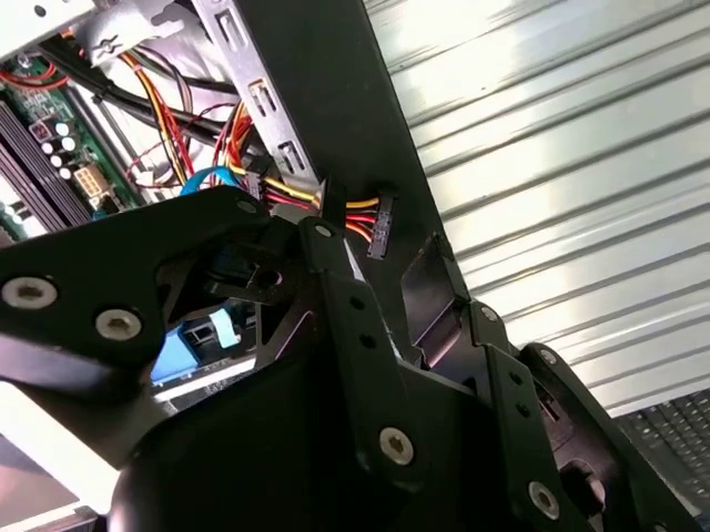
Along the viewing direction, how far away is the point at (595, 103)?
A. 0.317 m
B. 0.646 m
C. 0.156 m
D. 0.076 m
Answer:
A
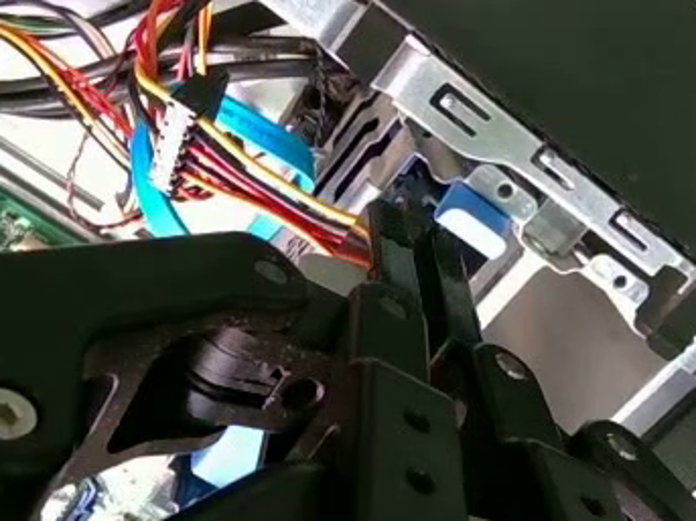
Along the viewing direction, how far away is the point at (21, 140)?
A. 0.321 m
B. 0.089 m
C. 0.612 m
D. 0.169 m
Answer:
A
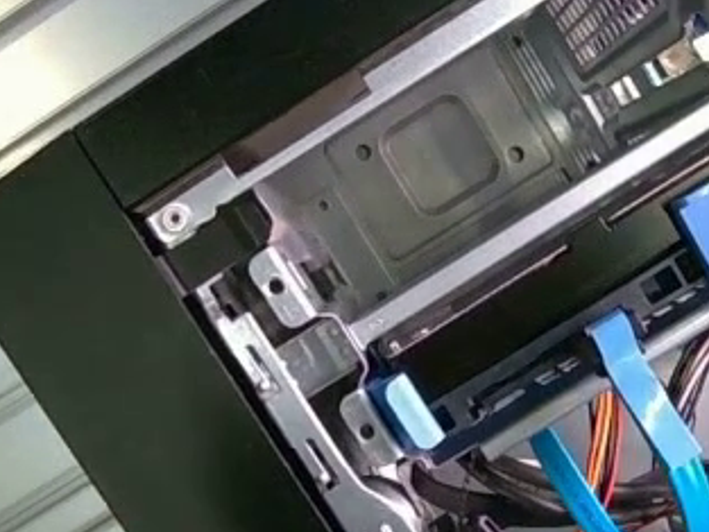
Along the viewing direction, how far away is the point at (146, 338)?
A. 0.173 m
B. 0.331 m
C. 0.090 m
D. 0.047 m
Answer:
A
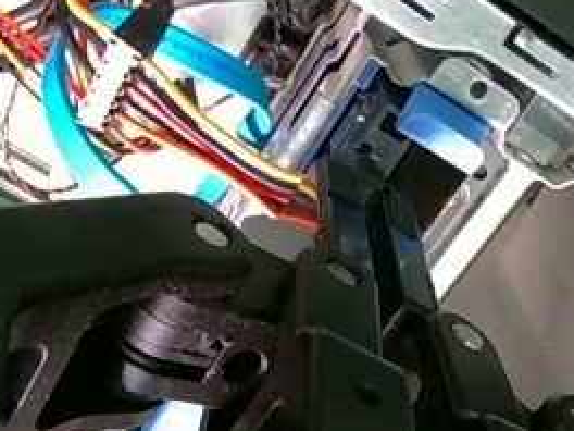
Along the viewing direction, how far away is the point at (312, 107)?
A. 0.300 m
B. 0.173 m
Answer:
B
